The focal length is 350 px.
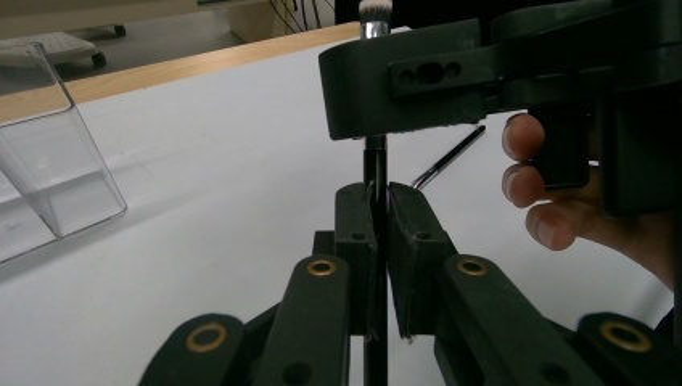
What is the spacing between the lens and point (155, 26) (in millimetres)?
1920

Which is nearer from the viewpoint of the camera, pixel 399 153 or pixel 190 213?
pixel 190 213

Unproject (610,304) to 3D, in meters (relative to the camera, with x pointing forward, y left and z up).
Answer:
(0.225, -0.175, -0.073)

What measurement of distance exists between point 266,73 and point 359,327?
0.388 metres

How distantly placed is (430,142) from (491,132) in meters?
0.073

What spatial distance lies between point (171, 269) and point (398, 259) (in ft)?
0.614

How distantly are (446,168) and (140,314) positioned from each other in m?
0.257

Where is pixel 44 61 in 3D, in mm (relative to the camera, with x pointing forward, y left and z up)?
(207, 178, 78)

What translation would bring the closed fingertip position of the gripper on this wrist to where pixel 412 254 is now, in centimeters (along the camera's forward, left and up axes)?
(-3.8, -0.6, -0.6)

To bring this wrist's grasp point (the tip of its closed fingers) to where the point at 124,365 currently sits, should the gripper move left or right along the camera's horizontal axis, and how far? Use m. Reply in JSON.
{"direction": "left", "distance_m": 0.122}

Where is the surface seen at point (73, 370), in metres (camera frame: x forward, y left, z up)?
(0.176, 0.136, -0.091)

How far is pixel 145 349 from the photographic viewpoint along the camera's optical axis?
0.610ft

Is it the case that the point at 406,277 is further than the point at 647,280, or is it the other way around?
the point at 647,280

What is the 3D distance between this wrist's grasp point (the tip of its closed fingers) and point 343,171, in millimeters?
189

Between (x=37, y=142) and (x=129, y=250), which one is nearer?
(x=37, y=142)

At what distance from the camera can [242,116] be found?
1.133 ft

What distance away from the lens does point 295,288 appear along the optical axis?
0.212 feet

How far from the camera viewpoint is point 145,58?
1.646 m

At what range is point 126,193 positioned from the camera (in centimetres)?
26.3

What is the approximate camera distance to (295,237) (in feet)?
0.809

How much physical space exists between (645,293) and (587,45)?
24.6 cm

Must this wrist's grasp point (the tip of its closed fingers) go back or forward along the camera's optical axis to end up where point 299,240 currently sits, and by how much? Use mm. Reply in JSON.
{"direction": "forward", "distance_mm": 132}

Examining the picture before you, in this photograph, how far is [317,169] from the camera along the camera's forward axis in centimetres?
29.9

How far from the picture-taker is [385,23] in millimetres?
95

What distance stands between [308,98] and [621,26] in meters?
0.333

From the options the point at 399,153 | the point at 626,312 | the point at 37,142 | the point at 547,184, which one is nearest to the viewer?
the point at 547,184

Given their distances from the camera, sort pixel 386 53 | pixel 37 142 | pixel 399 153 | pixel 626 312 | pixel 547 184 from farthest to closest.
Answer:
pixel 399 153, pixel 626 312, pixel 37 142, pixel 547 184, pixel 386 53
